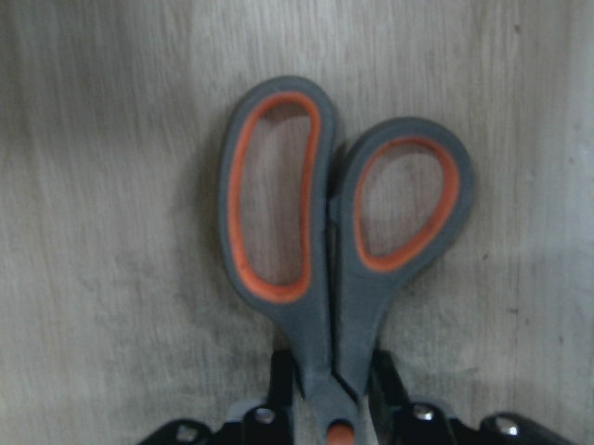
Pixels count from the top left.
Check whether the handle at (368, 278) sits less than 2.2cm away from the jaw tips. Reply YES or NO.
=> NO.
